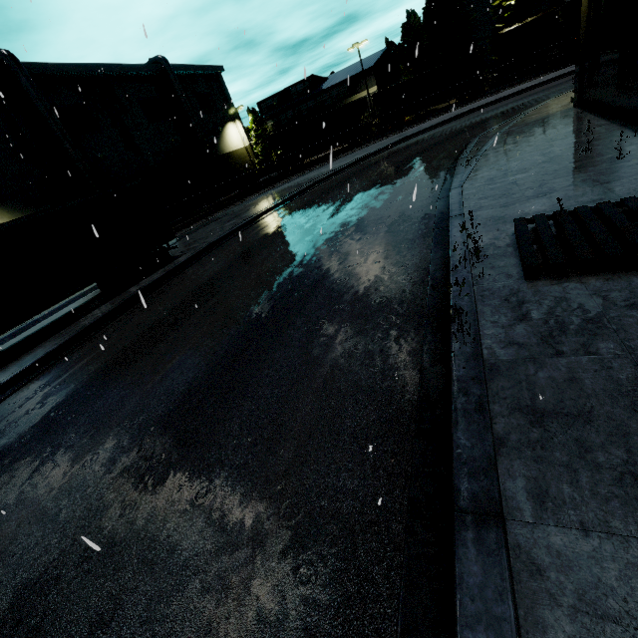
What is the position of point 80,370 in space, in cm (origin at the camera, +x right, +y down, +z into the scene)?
(-622, 134, 830)

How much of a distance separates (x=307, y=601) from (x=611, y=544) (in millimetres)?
2143

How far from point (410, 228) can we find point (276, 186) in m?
25.0

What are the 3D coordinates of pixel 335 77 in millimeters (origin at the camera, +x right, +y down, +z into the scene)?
(2581, -37938, 50062)

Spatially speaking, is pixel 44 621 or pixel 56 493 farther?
pixel 56 493

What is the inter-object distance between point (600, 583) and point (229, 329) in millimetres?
6667

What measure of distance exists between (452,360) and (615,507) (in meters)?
1.83

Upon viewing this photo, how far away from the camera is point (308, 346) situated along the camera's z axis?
219 inches

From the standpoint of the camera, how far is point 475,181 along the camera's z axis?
9.42 metres

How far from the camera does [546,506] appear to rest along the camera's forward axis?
7.43 ft

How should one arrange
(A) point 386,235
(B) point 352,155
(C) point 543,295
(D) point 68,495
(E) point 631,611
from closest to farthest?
(E) point 631,611 < (C) point 543,295 < (D) point 68,495 < (A) point 386,235 < (B) point 352,155

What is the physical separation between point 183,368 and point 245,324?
1577mm

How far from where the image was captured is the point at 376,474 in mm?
3189

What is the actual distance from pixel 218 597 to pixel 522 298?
4.72 metres

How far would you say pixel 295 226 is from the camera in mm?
13828

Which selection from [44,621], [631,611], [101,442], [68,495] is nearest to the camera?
[631,611]

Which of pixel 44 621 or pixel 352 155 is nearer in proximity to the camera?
pixel 44 621

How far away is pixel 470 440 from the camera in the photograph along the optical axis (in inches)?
112

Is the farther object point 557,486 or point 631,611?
point 557,486

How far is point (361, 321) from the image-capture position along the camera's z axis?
18.5 ft

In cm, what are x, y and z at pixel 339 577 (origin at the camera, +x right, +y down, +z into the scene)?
(16, 208, 256)

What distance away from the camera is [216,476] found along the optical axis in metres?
3.86

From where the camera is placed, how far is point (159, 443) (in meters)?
4.75
